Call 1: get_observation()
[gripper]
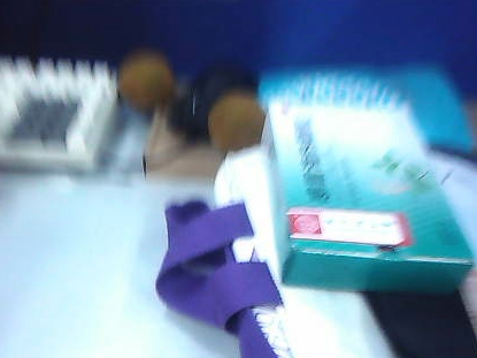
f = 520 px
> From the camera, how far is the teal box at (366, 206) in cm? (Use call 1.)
about 31.8 cm
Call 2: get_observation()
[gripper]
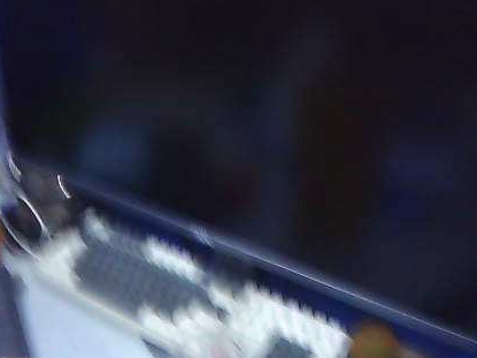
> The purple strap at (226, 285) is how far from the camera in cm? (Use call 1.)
about 31.0 cm
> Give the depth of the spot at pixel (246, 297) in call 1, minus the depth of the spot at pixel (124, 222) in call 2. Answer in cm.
-54.5 cm
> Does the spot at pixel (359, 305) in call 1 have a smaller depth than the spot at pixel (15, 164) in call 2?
yes
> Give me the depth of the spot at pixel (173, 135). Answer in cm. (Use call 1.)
about 52.8 cm
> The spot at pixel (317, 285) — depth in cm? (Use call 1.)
about 30.9 cm
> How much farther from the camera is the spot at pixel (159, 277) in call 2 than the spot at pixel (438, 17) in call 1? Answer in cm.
13.8 cm
